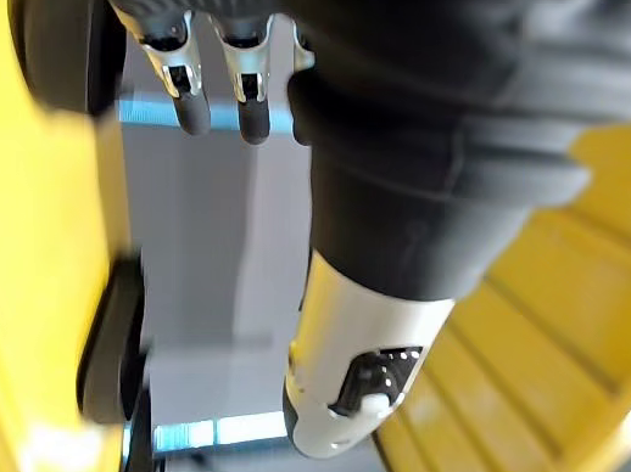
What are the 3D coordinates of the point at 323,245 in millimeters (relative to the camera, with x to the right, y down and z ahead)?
(2, 2, 80)

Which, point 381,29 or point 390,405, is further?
point 390,405

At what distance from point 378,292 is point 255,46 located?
0.114 m

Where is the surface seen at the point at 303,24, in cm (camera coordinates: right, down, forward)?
(-0.2, -3.5, 6.0)

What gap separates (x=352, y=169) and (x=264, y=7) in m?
0.037

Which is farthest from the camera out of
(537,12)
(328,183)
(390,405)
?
(390,405)

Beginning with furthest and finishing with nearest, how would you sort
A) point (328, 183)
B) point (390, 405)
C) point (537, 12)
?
point (390, 405), point (328, 183), point (537, 12)

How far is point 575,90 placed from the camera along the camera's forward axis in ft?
0.168

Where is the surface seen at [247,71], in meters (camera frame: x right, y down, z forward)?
(-0.029, -0.070, 0.153)

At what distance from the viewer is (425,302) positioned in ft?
0.255

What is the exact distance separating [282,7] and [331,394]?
4.21 inches

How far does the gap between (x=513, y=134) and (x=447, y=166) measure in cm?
1.0

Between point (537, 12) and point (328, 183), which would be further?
point (328, 183)

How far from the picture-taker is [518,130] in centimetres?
5.5

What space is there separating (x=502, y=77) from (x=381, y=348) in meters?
0.066

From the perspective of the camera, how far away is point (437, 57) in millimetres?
49

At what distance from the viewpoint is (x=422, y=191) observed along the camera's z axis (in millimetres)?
61

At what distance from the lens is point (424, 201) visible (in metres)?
0.063

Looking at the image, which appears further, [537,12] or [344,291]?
[344,291]

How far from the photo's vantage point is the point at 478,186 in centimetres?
5.9

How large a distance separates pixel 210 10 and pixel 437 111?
0.054 metres

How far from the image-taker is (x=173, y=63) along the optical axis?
14.2cm

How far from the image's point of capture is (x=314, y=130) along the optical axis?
0.214ft
